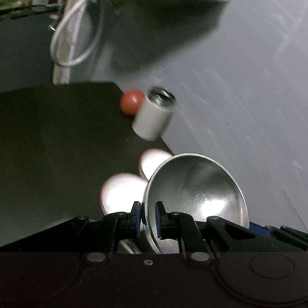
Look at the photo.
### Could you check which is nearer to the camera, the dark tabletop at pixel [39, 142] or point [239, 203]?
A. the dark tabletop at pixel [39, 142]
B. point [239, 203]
B.

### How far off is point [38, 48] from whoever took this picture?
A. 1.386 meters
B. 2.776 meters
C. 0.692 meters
C.

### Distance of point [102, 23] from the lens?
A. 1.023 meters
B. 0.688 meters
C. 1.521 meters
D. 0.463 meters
D.

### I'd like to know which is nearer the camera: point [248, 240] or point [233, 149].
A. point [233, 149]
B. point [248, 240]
B.

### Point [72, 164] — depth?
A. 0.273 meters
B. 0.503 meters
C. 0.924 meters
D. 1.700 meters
A.

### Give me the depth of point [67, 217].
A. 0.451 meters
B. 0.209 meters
B.

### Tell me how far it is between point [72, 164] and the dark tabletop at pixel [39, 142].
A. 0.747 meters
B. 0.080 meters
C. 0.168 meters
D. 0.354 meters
B.

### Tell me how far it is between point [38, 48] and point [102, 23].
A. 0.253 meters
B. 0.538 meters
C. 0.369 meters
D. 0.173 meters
B.

